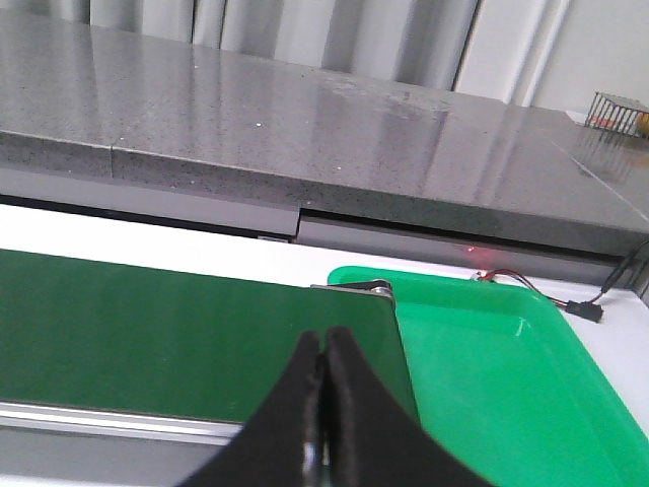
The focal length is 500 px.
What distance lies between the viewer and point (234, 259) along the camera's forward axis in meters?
0.583

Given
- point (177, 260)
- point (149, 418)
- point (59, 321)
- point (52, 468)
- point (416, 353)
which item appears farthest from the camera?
point (177, 260)

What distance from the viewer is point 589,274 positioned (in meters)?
0.670

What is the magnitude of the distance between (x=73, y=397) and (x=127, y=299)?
9.3 cm

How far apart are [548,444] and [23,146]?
602mm

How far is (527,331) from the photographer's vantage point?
560mm

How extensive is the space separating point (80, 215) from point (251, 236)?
204 millimetres

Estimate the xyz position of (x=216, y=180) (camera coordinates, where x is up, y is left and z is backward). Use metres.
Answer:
(0.060, 0.122, -0.583)

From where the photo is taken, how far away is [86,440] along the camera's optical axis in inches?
12.50

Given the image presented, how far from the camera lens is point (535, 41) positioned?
3.620ft

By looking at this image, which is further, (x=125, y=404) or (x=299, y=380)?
(x=125, y=404)

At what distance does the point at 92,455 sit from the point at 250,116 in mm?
525

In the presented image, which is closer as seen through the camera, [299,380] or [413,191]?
[299,380]

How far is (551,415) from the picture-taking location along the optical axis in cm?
45.5

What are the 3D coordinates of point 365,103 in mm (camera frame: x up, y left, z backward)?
(237, -82, -929)

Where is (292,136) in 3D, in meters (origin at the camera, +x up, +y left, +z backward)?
(0.134, 0.040, -0.702)

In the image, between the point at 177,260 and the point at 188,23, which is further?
the point at 188,23

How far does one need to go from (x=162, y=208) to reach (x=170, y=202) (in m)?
0.014

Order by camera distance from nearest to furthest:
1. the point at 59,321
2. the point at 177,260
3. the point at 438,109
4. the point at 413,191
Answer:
the point at 59,321 → the point at 177,260 → the point at 413,191 → the point at 438,109

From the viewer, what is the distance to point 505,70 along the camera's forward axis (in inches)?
44.77

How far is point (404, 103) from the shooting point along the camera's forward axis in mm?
982

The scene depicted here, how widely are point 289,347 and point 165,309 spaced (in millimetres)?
100

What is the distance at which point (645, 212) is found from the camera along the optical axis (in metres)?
0.697
